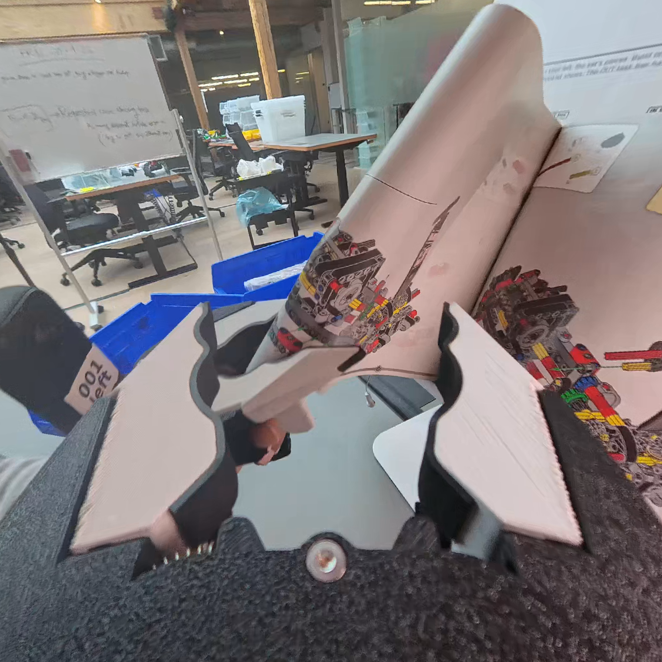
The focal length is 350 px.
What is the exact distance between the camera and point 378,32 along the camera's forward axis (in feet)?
15.530

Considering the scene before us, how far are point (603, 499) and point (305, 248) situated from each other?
2.890ft

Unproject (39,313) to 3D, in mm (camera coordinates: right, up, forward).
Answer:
(-144, 8, 173)

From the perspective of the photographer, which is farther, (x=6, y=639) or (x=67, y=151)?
(x=67, y=151)

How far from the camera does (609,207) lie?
0.180 m

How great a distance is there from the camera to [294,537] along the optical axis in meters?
0.364

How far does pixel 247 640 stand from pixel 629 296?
0.674 ft

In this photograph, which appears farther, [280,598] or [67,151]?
[67,151]

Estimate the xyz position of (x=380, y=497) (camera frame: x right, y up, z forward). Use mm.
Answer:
(55, -186, 388)

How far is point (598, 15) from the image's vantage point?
225 millimetres

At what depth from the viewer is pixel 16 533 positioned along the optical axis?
0.058 meters

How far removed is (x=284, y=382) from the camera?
16.9cm

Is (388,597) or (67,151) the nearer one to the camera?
(388,597)

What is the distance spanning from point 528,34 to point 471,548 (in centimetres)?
17.5

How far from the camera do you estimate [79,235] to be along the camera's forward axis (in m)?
2.903

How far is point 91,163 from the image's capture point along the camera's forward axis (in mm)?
2061

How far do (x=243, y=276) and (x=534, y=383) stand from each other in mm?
815

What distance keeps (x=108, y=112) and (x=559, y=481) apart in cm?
266.5

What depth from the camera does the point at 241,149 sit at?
3231 mm

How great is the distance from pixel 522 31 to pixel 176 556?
7.70 inches

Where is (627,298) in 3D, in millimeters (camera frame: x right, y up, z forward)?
(142, 15, 169)
